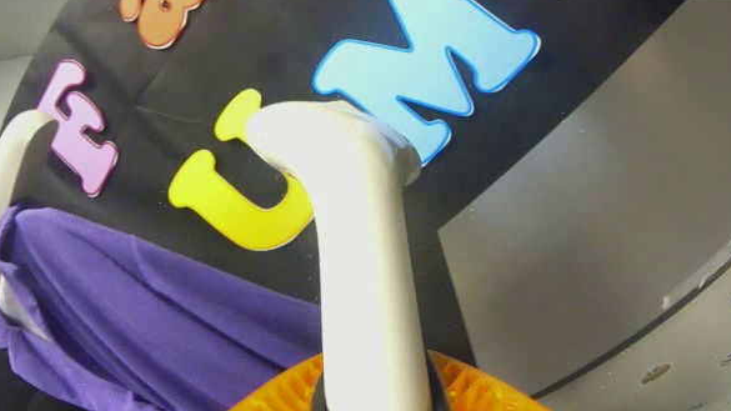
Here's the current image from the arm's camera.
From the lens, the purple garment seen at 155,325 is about 30 cm away.
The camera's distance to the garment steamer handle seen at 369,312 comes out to 12 cm.
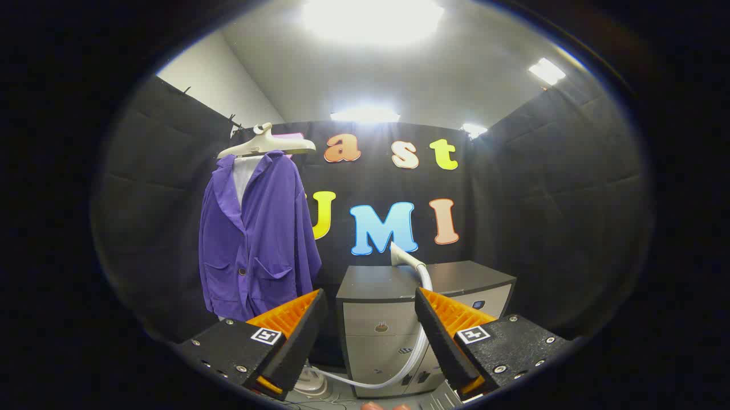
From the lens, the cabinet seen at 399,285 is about 48 cm away.
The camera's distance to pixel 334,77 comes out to 183 cm.
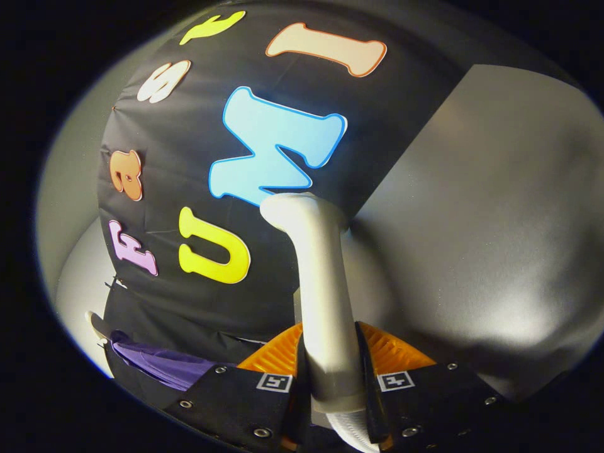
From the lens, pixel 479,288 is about 10 cm away.
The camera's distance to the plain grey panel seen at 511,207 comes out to 9 cm.
